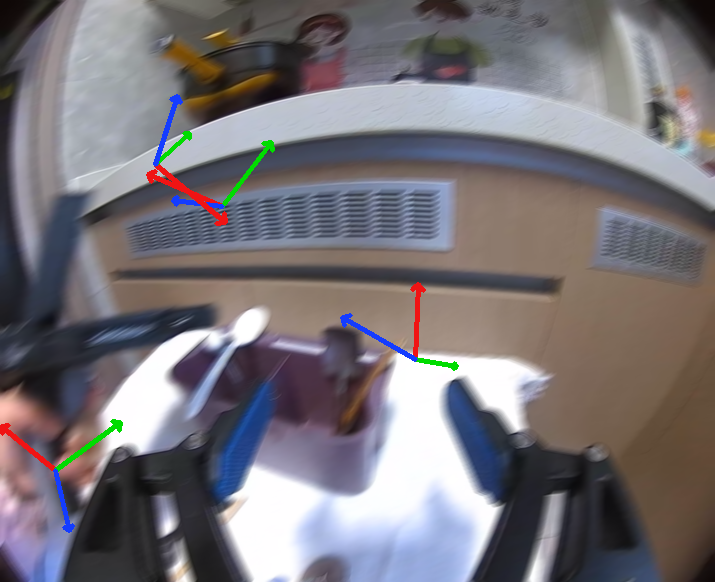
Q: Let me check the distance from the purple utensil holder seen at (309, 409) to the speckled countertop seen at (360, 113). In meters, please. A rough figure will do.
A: Around 0.31 metres.
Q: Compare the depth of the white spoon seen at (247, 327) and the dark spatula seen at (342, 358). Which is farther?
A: The white spoon, by depth.
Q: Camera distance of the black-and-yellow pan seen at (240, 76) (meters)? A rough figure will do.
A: Depth: 0.41 metres.
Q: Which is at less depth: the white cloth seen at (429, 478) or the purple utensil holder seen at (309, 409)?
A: That would be the white cloth.
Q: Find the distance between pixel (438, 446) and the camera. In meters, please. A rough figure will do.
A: 0.24 metres from the camera.
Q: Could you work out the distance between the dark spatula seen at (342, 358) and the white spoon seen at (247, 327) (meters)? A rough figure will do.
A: Straight line: 0.11 metres.
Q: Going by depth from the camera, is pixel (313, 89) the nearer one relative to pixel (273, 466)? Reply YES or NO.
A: NO.
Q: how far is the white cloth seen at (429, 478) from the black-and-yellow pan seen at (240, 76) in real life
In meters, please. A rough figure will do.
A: Roughly 0.71 metres.
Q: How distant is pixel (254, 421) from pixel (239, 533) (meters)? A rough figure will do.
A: 0.19 metres
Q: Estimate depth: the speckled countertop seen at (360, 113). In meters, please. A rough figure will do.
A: Approximately 0.25 metres.
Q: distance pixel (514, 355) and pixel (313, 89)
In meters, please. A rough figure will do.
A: About 0.91 metres apart.
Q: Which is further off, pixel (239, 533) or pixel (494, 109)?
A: It would be pixel (494, 109).
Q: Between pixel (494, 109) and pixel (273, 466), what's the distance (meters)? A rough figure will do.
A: Around 0.40 metres.
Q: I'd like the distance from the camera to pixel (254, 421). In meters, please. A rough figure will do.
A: Estimated at 0.09 metres.
